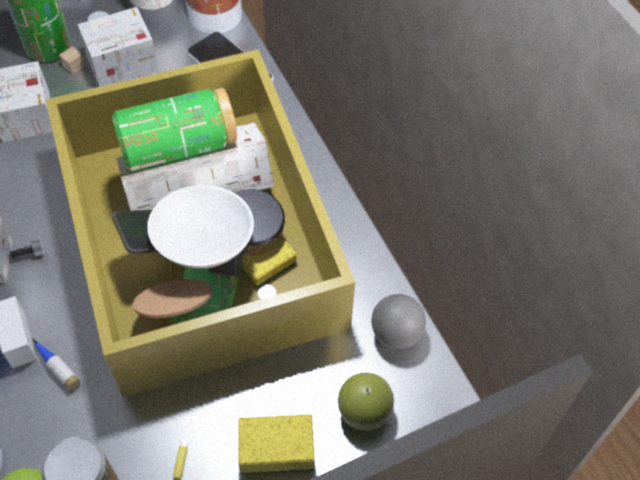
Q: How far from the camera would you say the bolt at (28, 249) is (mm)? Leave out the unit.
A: 1187
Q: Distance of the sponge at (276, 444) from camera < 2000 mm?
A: Yes
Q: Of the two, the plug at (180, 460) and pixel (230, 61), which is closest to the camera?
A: plug at (180, 460)
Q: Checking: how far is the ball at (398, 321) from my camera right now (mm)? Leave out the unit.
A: 1077
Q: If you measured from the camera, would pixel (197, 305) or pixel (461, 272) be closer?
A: pixel (197, 305)
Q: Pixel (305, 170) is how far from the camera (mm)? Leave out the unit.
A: 1131
